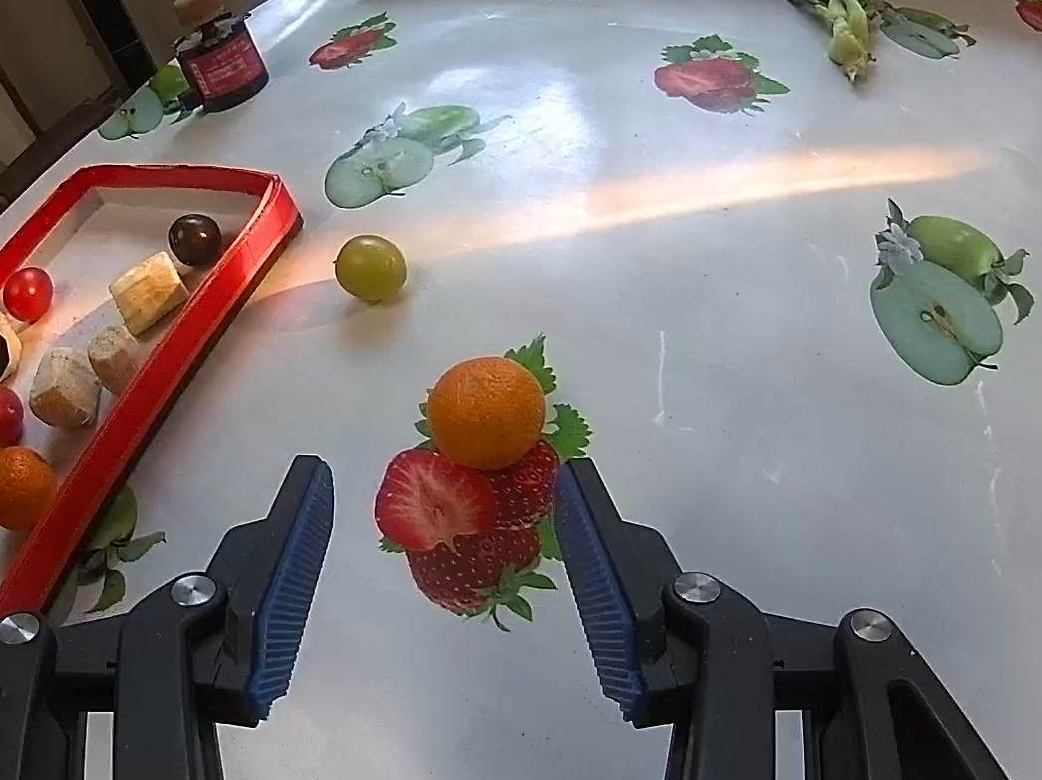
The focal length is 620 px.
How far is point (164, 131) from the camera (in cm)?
42.9
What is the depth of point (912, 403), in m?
0.157
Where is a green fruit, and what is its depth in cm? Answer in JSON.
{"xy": [370, 267], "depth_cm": 23.6}
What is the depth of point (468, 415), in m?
0.173
